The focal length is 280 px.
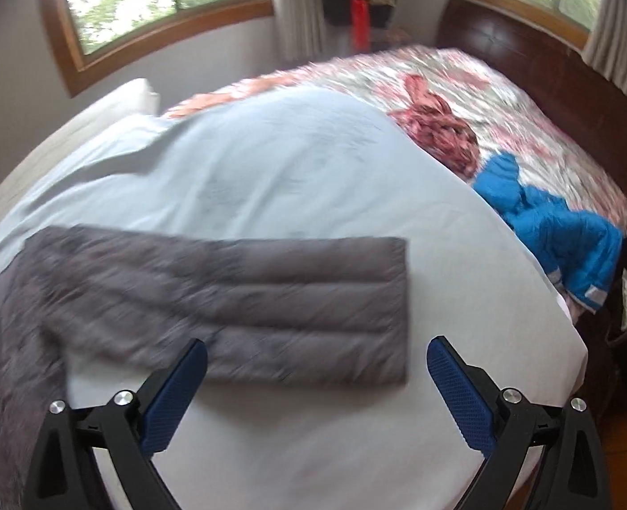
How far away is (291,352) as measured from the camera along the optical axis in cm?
20.0

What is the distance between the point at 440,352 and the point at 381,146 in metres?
0.265

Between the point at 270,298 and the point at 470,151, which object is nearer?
the point at 270,298

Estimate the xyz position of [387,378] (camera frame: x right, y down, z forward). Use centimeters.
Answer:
(5.2, 8.8, 17.7)

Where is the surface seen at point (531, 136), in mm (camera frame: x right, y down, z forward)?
(844, -466, 742)

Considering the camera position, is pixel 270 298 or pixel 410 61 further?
pixel 410 61

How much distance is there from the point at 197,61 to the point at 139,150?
1.407 metres

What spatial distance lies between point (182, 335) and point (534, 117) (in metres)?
1.478

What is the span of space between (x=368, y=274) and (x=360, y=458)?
0.147 metres

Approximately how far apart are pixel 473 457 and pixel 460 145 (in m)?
0.844

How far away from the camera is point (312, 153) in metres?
0.300

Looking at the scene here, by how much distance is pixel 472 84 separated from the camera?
3.337 feet

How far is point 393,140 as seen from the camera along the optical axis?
30.7 cm

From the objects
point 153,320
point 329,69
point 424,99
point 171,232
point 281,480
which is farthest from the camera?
point 329,69

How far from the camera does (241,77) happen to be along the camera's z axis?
4.925 ft

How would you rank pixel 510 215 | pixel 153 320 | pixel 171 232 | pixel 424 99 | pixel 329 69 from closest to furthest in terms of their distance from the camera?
1. pixel 153 320
2. pixel 171 232
3. pixel 510 215
4. pixel 424 99
5. pixel 329 69

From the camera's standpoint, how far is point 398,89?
1021 mm

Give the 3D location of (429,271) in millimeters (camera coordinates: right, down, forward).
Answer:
(100, 14, 222)

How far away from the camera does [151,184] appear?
359mm

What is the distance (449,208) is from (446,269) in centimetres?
6.8

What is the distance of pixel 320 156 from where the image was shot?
11.66 inches

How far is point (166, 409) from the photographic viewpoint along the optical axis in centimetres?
7.0

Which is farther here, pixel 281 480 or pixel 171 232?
pixel 171 232
